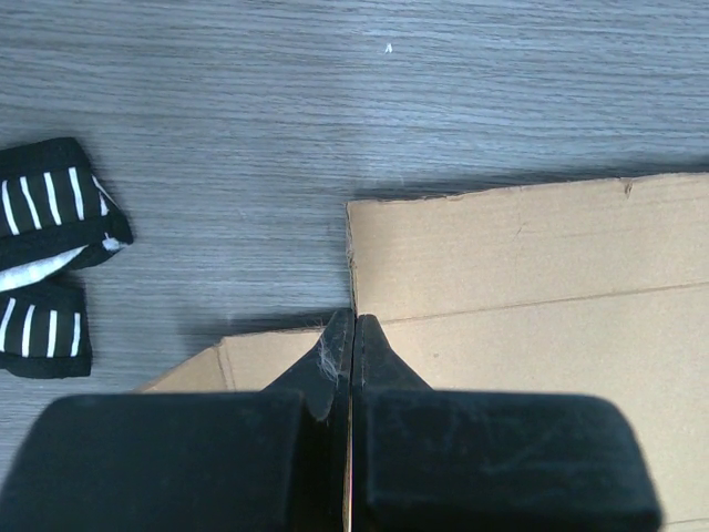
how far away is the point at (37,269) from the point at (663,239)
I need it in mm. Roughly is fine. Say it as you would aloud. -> two hundred ninety-two millimetres
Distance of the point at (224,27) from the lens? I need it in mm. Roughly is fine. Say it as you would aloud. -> one hundred seventy millimetres
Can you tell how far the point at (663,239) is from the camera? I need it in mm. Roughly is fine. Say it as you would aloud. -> two hundred thirteen millimetres
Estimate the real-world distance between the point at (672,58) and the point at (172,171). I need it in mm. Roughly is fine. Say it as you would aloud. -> two hundred twenty-two millimetres
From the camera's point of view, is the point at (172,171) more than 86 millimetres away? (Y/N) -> Y
